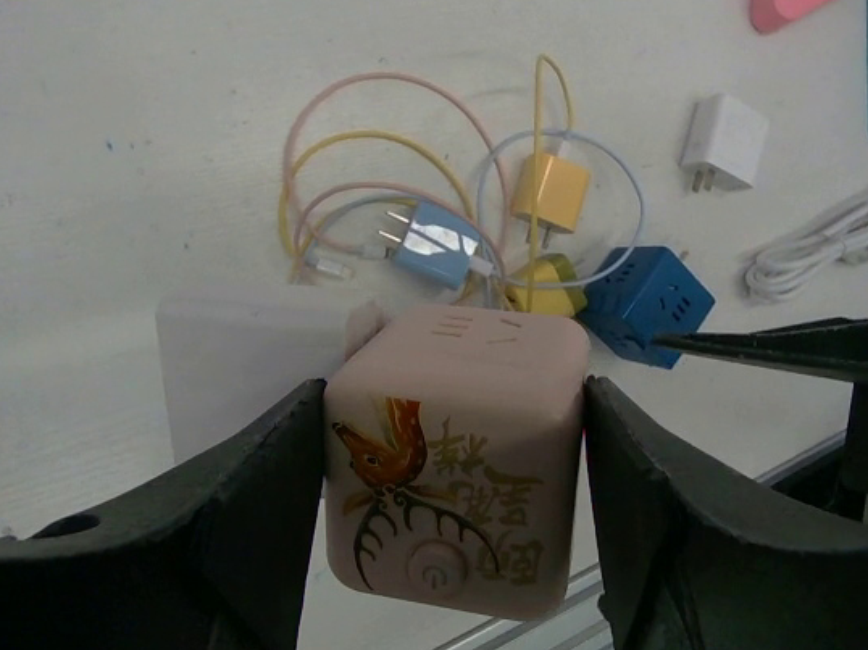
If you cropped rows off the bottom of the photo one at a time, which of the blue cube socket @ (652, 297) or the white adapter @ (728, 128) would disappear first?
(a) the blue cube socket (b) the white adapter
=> (a) the blue cube socket
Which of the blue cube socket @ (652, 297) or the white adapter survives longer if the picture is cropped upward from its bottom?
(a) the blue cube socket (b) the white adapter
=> (b) the white adapter
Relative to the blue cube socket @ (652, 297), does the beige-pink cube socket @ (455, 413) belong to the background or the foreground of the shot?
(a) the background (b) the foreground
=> (b) the foreground
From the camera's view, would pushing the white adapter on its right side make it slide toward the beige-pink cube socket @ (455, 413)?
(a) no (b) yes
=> (b) yes
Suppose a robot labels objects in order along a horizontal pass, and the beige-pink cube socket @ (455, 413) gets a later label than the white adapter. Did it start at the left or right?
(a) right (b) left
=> (a) right
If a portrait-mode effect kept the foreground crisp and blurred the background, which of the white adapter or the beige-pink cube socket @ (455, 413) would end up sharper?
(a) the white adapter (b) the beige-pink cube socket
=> (b) the beige-pink cube socket
